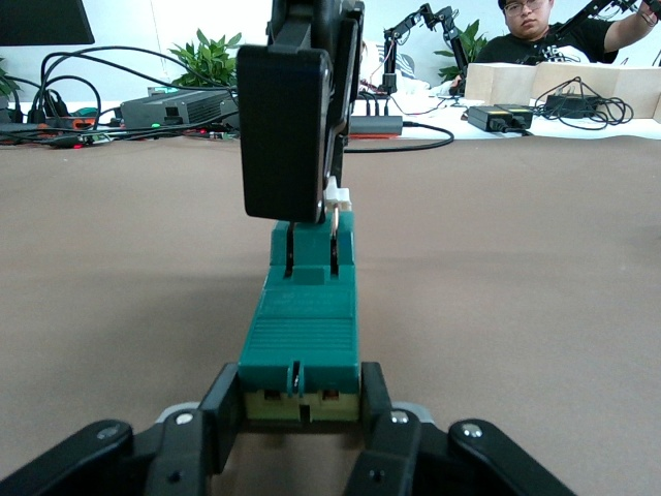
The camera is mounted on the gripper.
camera-to-load switch at (x=305, y=330) distance (centimeters) ... 15.5
camera-to-point at (x=374, y=245) distance (centimeters) ... 28.8
camera-to-point at (x=588, y=394) distance (centimeters) ... 16.1
